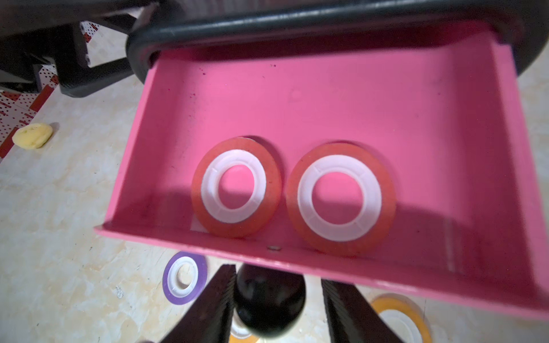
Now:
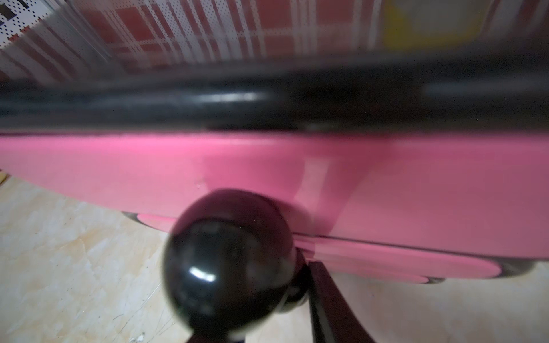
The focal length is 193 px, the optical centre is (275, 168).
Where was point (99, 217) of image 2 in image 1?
hidden
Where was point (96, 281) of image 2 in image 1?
hidden
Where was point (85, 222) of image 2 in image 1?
hidden
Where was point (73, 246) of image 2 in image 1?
hidden
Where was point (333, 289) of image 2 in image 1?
on the gripper
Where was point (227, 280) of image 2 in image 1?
moved
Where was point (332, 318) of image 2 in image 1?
on the gripper
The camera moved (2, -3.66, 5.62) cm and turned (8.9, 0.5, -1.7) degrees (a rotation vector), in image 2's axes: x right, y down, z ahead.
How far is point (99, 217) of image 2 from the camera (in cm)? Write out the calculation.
In image 1: hidden, so can't triangulate
Estimated depth ≈ 26.2 cm
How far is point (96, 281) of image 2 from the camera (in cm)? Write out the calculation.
In image 1: hidden, so can't triangulate
Estimated depth ≈ 21.8 cm
